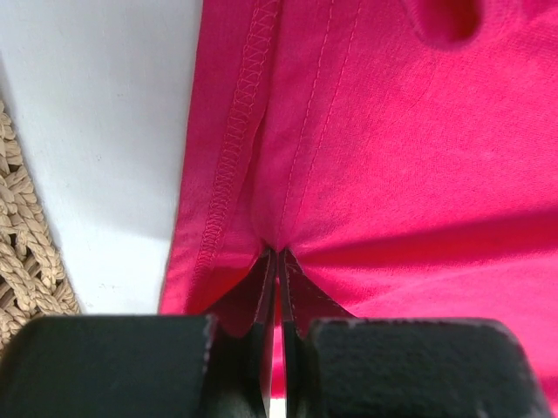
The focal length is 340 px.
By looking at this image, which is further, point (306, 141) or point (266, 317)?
point (306, 141)

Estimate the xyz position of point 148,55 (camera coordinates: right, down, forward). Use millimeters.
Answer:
(-38, -46, 98)

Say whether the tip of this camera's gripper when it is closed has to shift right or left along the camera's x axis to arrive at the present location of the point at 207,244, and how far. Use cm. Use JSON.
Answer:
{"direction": "left", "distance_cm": 3.1}

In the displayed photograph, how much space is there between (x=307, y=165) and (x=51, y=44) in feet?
0.283

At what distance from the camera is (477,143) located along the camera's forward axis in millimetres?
115

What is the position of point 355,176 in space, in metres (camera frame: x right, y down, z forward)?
(0.028, -0.014, 0.126)

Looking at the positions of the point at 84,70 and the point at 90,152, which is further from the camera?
the point at 90,152

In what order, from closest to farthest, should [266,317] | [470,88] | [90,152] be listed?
[266,317] → [470,88] → [90,152]

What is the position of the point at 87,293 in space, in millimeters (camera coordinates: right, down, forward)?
(-108, 44, 190)

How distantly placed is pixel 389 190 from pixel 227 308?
0.080m

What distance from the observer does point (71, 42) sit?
0.097 m

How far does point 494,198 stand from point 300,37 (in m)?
0.095

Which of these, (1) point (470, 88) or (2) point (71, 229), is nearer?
(1) point (470, 88)

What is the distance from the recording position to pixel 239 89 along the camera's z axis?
105mm

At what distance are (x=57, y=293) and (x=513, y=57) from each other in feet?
0.684

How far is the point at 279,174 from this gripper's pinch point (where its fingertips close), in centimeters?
4.0

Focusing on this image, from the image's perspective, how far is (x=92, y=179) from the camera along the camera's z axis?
13.2 centimetres

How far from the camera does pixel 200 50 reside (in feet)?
0.317

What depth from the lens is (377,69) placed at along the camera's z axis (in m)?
0.100

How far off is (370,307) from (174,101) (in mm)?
139

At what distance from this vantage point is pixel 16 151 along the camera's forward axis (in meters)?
0.119

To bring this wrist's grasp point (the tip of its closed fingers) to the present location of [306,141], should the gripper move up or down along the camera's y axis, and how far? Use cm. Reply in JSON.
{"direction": "up", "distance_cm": 4.2}

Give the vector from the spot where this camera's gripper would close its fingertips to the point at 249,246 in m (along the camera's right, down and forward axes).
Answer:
(-0.012, -0.003, 0.005)

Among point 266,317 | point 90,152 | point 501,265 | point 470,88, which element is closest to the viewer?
point 266,317

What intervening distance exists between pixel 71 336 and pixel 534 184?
146 mm

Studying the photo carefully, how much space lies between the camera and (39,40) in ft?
0.319

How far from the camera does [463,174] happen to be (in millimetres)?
124
